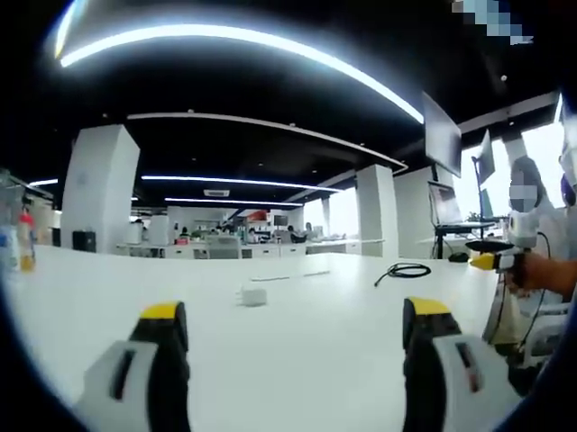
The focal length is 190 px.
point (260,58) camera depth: 1.639 meters
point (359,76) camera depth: 1.616 meters
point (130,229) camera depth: 1.990 meters
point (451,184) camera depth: 3.527 meters
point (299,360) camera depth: 0.167 meters
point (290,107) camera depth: 2.652 meters
